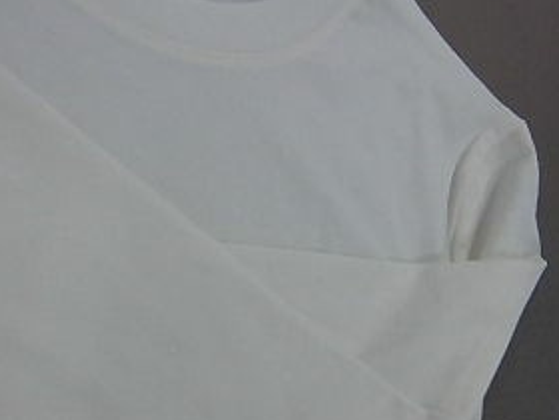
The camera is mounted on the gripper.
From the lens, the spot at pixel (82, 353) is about 31.6 cm away.
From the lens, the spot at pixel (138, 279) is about 33.5 cm away.
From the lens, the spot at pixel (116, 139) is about 34.1 cm away.
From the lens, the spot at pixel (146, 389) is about 32.8 cm away.
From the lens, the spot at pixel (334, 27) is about 41.8 cm away.
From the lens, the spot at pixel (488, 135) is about 47.4 cm away.
